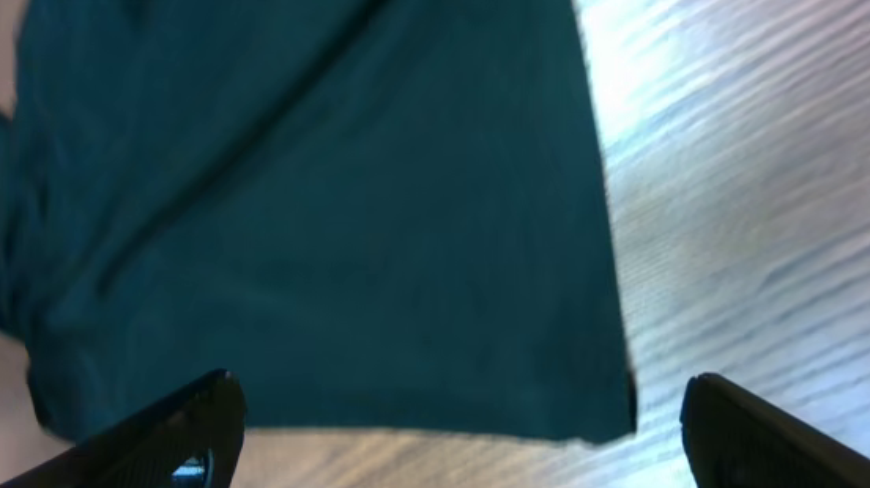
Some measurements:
Input: From fingertips to the cloth at x=289, y=199, what's the distance?
Output: About 11.1 inches.
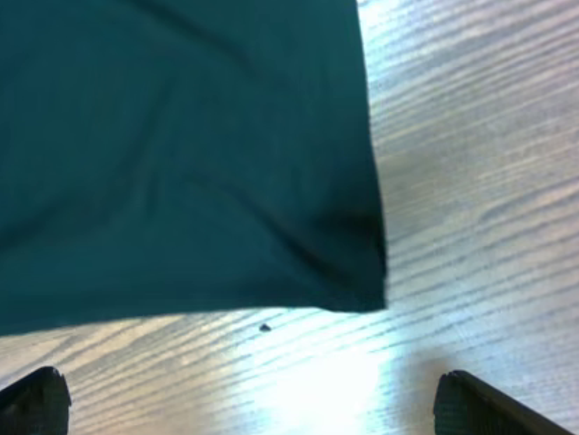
Input: From fingertips to the cloth at x=91, y=151, what's the distance?
Output: About 9.7 inches.
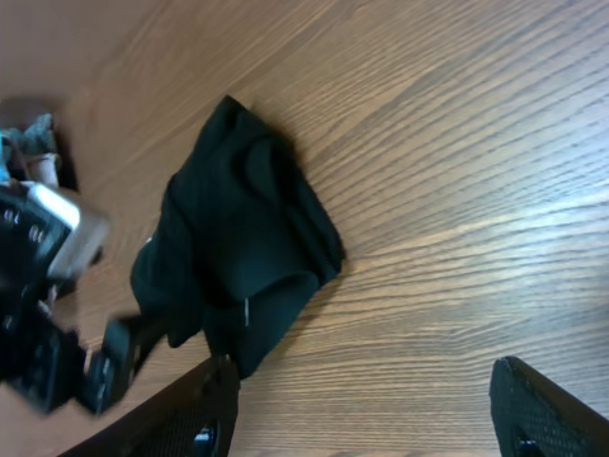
Input: From fingertips to the cloth at x=241, y=254, what's the distance?
Output: About 12.1 inches.
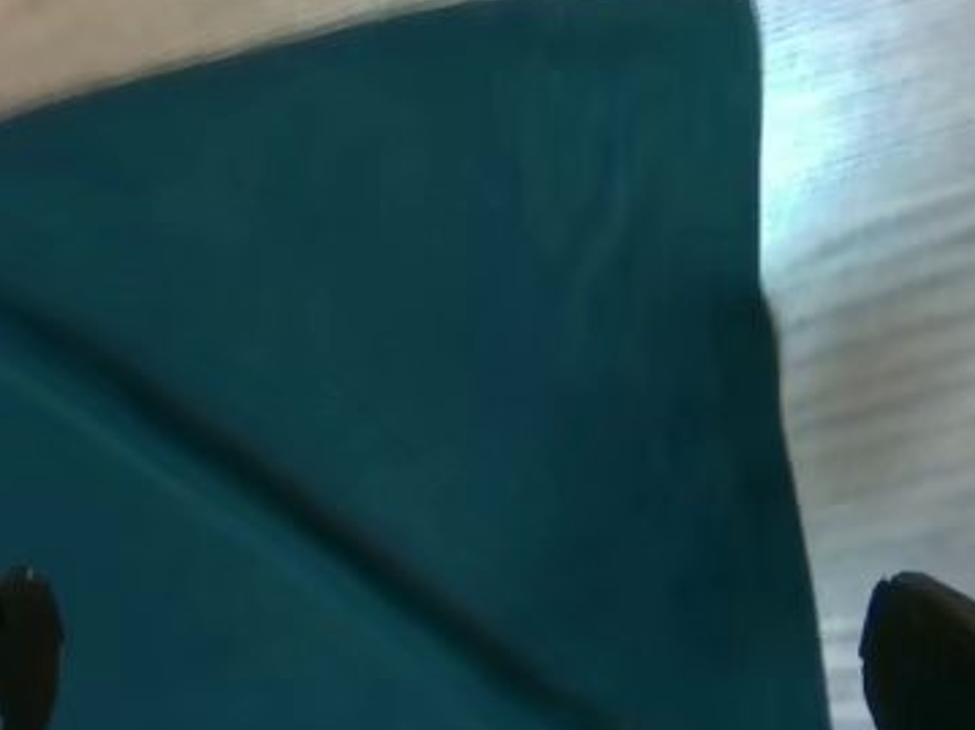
Input: From fingertips to the cloth at x=278, y=343, what's the distance?
Output: About 9.7 inches.
